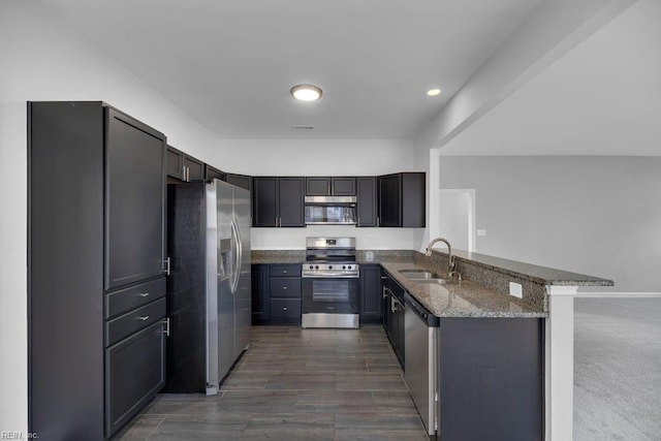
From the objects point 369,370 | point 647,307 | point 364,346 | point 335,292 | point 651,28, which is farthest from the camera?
point 647,307

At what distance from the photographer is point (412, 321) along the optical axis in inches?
90.9

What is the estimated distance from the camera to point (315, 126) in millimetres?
4113

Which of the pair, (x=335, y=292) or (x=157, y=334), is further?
(x=335, y=292)

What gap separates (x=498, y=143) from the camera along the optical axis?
4992 millimetres

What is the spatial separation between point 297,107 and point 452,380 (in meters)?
2.97

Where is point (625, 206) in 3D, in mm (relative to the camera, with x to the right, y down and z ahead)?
(5544, -272, 5723)

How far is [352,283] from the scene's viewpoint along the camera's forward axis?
13.8 feet

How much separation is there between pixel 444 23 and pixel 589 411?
2.98 m

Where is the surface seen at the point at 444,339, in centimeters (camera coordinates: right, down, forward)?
(68, 70, 180)

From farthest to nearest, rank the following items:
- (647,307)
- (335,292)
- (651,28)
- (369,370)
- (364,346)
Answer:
(647,307) → (335,292) → (364,346) → (369,370) → (651,28)

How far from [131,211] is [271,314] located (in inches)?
109

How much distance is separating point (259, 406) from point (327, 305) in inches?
74.3

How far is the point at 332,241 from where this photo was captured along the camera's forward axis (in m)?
4.68

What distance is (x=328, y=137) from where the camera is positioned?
15.4 feet

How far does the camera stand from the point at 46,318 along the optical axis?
1696mm

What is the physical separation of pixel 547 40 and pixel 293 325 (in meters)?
3.96

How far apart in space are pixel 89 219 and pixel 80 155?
36 cm

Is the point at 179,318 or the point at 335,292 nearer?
the point at 179,318

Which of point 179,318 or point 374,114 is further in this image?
point 374,114

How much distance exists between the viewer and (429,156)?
3988 millimetres

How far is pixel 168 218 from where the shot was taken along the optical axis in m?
2.58

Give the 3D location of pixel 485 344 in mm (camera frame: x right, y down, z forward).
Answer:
(915, 730, 1792)
